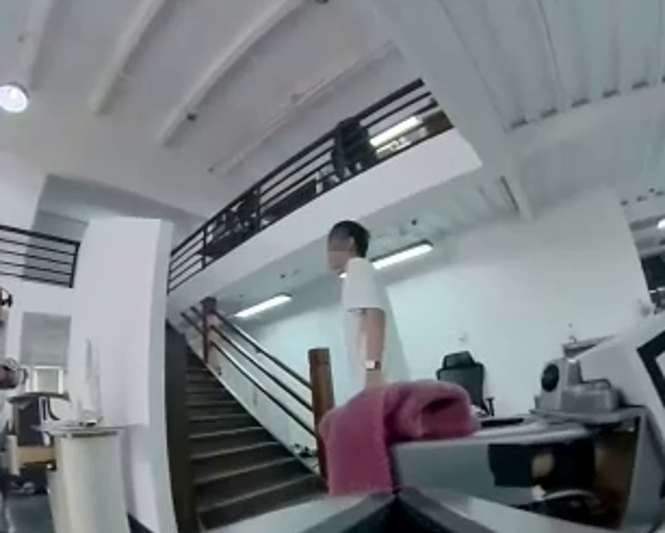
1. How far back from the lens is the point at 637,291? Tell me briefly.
2.28m from the camera.
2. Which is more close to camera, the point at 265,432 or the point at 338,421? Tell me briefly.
That would be the point at 338,421.
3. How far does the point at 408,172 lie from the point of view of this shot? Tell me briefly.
Maybe 2.84m.
